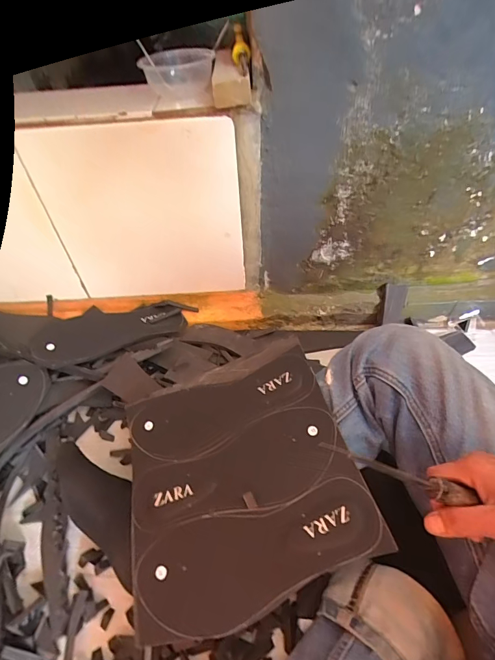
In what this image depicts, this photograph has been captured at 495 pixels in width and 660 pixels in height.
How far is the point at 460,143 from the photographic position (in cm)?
51.5

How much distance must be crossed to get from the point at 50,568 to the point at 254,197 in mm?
560

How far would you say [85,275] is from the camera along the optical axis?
65.7 cm

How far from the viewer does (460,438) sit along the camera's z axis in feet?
1.230

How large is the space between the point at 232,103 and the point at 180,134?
0.263 ft

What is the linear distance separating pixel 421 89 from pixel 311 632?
2.082 ft

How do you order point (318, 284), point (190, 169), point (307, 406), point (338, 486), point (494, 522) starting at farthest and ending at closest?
point (318, 284), point (190, 169), point (307, 406), point (338, 486), point (494, 522)

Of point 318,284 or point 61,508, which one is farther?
point 318,284

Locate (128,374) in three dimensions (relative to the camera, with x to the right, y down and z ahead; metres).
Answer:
(-0.184, 0.069, 0.564)

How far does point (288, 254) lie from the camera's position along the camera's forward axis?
64.8 centimetres

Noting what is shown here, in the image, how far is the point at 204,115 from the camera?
471 mm

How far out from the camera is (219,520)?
389mm

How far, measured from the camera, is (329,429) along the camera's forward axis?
1.375 feet

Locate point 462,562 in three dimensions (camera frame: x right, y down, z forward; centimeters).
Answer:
(20.8, 22.5, 35.4)

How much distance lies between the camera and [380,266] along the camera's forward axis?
66.7 centimetres

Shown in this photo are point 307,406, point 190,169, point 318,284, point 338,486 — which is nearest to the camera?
point 338,486

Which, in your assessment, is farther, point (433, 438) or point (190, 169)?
point (190, 169)

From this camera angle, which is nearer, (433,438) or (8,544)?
(433,438)

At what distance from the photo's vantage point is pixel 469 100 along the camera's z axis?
477mm

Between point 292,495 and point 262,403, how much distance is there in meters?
0.116

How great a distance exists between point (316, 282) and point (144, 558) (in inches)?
20.10

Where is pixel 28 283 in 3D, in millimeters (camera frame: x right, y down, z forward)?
(-399, -85, 669)

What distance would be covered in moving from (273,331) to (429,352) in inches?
11.88
